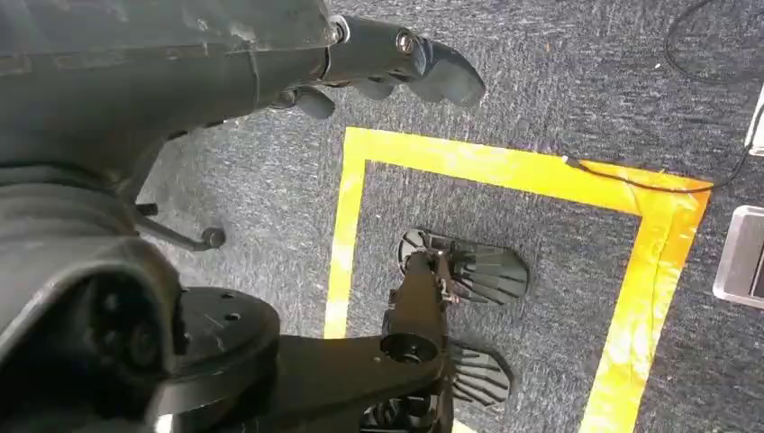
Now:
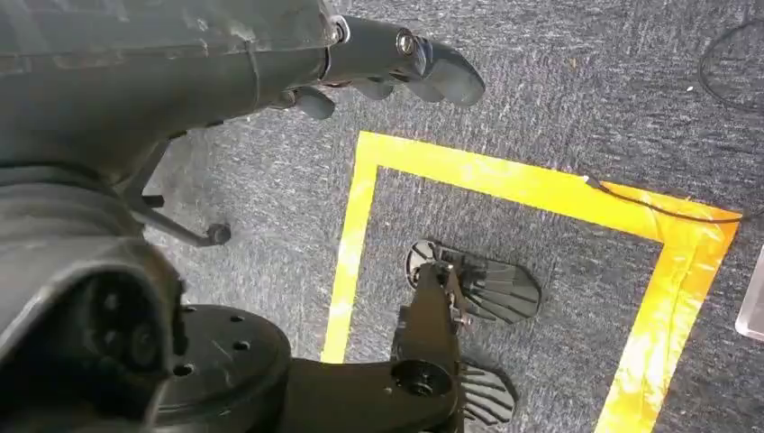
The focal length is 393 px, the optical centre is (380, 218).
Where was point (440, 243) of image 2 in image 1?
[429, 231]
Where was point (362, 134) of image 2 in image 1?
[349, 130]
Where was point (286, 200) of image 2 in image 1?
[278, 200]
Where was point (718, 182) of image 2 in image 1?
[689, 154]
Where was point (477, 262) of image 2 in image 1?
[467, 246]
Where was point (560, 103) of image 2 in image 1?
[537, 87]
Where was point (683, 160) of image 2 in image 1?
[655, 134]
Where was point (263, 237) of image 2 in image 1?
[257, 238]
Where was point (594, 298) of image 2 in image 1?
[579, 274]
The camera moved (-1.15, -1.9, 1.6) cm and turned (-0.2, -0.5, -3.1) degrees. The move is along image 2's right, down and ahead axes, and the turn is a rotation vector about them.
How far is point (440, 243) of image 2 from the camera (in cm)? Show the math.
Same point in image 1: (429, 231)
Lens distortion: small
Corrected for the turn = (429, 231) rotated by (0.2, 0.5, 3.1) degrees = (432, 232)
Shift in y = 232 − 243 = -11 px
Pixels from centre = 232 − 218 = 14 px
Depth = (focal length × move down − pixels from centre × move ahead) / shift = (393 × (-1.9) − 14 × 1.6) / (-11) = (-746.7 − 22.4) / (-11) = -769.1 / (-11) = 69.9 cm
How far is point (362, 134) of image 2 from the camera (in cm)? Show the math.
Same point in image 1: (349, 130)
Lens distortion: small
Corrected for the turn = (349, 130) rotated by (0.2, 0.5, 3.1) degrees = (357, 127)
Shift in y = 127 − 134 = -7 px, too small to triangulate
Estimated depth ≈ 80.3 cm
